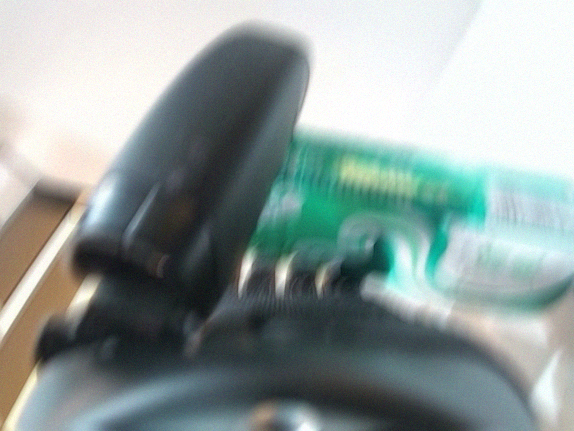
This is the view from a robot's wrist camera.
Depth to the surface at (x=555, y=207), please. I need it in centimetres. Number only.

10.2

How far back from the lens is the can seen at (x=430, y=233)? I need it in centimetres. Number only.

10.7

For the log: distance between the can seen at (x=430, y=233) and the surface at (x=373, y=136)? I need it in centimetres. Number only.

25.7

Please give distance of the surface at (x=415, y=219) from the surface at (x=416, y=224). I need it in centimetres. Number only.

0.2

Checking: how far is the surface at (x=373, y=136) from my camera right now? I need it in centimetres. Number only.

33.3

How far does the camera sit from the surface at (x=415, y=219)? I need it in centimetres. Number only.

10.6

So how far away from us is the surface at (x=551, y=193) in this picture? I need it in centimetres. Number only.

10.4

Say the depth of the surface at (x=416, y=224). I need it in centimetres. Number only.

10.6

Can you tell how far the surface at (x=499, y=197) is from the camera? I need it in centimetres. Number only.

10.5

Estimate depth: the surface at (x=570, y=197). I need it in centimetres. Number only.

10.2

